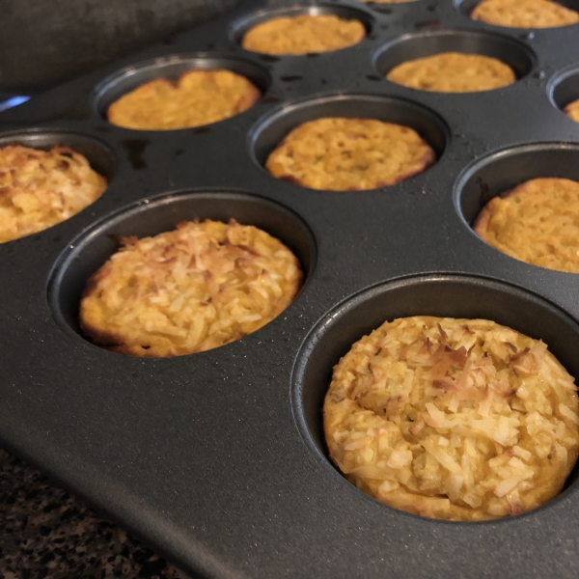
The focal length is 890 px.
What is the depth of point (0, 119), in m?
0.284
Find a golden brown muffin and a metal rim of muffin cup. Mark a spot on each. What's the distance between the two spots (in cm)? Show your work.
Golden brown muffin: at (188, 289), depth ≈ 22.9 cm
Metal rim of muffin cup: at (161, 222), depth ≈ 24.8 cm
Offset in the image plane ≈ 2.1 cm
Depth offset = 24.8 − 22.9 = 1.9 cm
Total distance = √(offset in the image plane² + depth offset²) = √(2.1² + 1.9²) = 2.8 cm
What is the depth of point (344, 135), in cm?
27.8
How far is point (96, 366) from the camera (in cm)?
19.8
